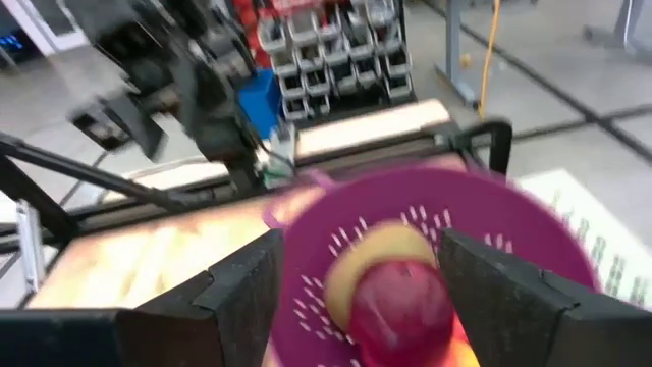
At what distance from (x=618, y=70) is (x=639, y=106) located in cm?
46.5

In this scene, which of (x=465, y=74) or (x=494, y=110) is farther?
(x=465, y=74)

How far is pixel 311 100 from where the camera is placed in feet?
7.368

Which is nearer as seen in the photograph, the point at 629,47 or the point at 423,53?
the point at 629,47

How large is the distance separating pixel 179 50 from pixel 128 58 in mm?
46

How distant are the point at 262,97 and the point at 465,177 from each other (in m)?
2.088

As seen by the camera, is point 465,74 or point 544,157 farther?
point 465,74

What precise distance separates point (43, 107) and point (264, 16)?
357.7 centimetres

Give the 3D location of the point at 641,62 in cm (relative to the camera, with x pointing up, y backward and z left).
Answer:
(79.3, -212.9, -205.6)

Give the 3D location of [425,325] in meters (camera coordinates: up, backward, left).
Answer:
(-0.054, -0.123, -0.037)

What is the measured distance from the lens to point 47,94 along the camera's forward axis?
4273 mm

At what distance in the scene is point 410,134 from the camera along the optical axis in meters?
0.588

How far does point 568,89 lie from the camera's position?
210.4 centimetres

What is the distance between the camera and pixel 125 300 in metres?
0.479

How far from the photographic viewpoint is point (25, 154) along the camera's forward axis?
50.1 centimetres

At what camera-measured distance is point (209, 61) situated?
0.325 m

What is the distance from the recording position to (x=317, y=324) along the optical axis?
183mm

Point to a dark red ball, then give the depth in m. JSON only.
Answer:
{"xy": [400, 300], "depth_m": 0.128}
